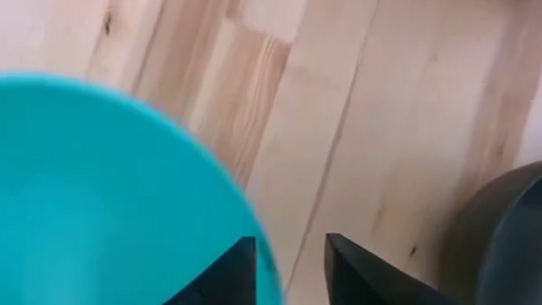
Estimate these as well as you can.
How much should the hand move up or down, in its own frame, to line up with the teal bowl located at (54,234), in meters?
0.030 meters down
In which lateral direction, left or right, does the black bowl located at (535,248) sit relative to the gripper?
right
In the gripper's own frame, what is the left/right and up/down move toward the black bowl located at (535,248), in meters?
0.174 meters right / 0.067 meters down
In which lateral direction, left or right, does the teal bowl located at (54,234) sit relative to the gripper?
left
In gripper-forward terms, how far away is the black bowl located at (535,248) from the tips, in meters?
0.122 meters
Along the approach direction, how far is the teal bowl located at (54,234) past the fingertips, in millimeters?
69 millimeters
